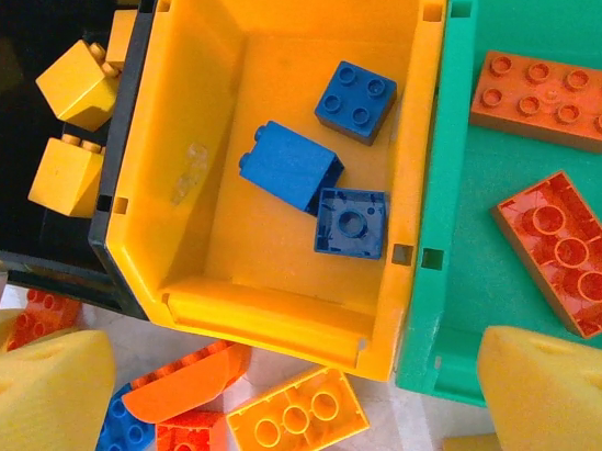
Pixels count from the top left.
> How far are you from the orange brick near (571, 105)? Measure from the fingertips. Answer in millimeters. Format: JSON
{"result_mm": 172}
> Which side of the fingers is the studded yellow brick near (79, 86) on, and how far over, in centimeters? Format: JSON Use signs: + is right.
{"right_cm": -12.3}
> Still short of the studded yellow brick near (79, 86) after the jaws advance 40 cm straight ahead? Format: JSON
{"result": false}
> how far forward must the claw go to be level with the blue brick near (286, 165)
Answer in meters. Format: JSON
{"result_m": 0.124}
